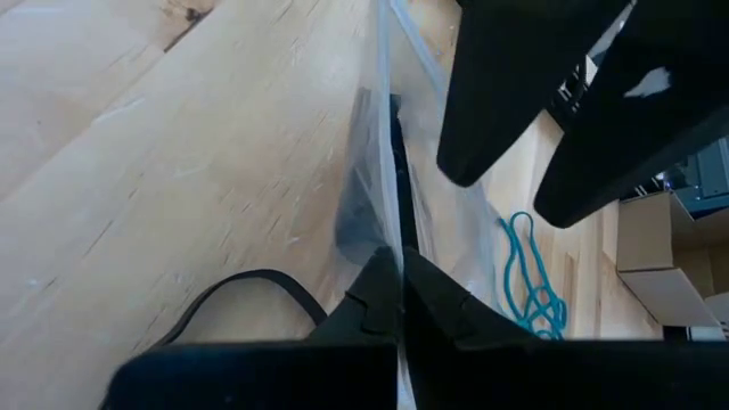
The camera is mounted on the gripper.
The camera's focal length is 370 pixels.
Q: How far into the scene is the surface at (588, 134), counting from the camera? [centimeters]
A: ~9.9 cm
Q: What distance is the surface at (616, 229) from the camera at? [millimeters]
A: ~415 mm
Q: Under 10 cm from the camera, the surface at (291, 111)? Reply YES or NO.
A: NO
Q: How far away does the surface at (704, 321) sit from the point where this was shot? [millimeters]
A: ~383 mm
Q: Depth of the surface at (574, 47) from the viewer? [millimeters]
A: ~63 mm
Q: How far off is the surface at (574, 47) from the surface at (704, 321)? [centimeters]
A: ~47.7 cm
